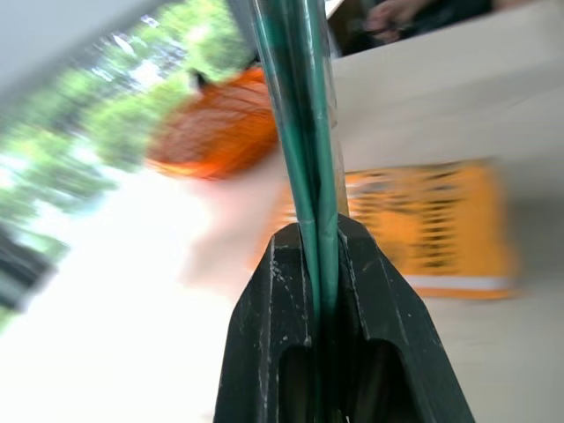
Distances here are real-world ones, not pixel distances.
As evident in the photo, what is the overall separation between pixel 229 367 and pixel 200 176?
15.04 inches

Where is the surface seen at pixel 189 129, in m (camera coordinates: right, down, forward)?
(-0.146, -0.132, 0.550)

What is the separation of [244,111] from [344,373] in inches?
21.12

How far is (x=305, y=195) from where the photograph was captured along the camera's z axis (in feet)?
0.214

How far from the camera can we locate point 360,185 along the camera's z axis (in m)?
0.341

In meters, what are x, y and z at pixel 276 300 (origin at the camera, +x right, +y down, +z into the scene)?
(-0.001, 0.015, 0.061)

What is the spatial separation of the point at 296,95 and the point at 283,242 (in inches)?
1.14

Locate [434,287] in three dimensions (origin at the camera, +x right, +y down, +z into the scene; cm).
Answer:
(10.6, 5.3, 24.2)

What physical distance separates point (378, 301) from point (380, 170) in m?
0.313

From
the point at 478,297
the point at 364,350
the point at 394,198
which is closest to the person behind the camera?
the point at 364,350

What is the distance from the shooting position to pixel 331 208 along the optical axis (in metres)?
0.066

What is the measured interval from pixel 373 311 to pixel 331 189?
23mm

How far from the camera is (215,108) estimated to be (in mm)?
566

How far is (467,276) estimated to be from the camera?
0.240 meters

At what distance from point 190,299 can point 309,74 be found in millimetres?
323

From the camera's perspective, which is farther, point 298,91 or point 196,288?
point 196,288

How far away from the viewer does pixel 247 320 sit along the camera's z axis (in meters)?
0.060

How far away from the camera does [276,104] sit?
2.55 inches

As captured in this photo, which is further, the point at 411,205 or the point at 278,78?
the point at 411,205

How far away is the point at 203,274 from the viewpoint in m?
0.369

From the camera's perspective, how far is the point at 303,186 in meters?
0.065

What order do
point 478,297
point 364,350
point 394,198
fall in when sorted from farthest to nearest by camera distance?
point 394,198, point 478,297, point 364,350

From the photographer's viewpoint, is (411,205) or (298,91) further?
(411,205)
